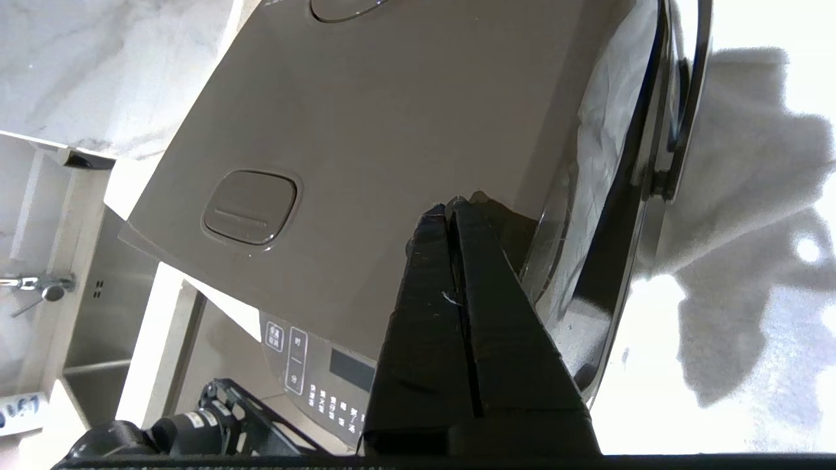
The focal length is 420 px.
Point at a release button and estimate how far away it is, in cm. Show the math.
Pixel: (252, 206)
Opposite edges: (238, 241), (261, 171)
Size in the image = √((261 − 238)² + (241 − 171)²) = 74 px
Physical size ≈ 3.9 cm
Distance = focal length × physical size ÷ size in the image = 420 × 3.9 ÷ 74 = 22.1 cm
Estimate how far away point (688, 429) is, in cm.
31.0
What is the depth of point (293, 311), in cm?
18.2
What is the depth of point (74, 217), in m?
1.048
